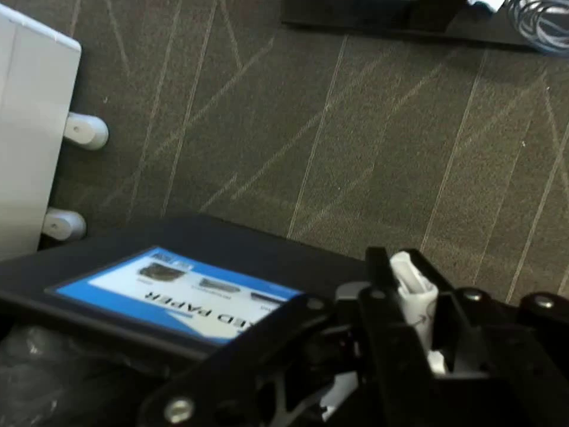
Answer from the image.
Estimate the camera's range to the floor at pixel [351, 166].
Approx. 98 cm
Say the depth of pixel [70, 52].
Approx. 101 cm
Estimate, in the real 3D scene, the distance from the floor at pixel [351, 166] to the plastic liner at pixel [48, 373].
Approx. 72 cm
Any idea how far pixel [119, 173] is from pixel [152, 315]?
Approx. 74 cm
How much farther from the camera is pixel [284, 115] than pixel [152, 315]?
Approx. 59 cm
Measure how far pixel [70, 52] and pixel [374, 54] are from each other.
Approx. 68 cm
